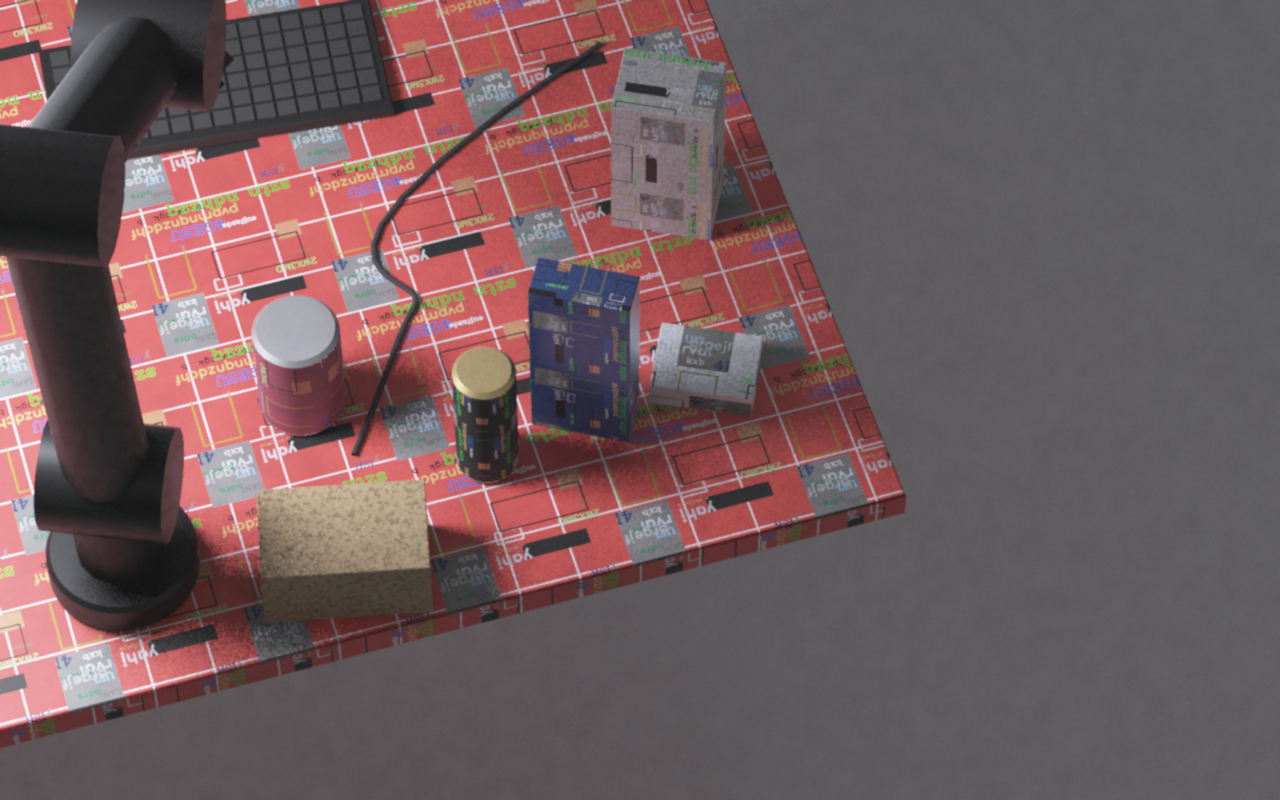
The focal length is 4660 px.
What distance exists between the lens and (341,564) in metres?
3.80

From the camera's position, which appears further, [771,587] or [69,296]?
[771,587]

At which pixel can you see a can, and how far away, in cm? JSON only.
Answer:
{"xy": [299, 365], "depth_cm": 386.8}

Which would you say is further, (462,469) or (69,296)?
(462,469)

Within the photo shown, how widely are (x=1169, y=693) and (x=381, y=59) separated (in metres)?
1.24

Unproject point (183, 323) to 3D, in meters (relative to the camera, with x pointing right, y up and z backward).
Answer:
(-0.394, 0.066, -4.022)

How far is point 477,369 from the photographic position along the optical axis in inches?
150.92

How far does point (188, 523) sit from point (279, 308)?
0.20 metres

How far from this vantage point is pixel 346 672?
4.92 meters

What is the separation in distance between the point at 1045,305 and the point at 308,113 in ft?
4.26

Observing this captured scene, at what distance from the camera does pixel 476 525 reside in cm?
390.7

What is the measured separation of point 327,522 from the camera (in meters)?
3.83

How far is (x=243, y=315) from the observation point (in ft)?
13.21

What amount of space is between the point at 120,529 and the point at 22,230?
46.4cm

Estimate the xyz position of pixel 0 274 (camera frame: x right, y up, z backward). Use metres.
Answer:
(-0.556, 0.109, -4.050)

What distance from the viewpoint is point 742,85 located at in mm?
5355

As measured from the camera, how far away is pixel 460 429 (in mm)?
3877
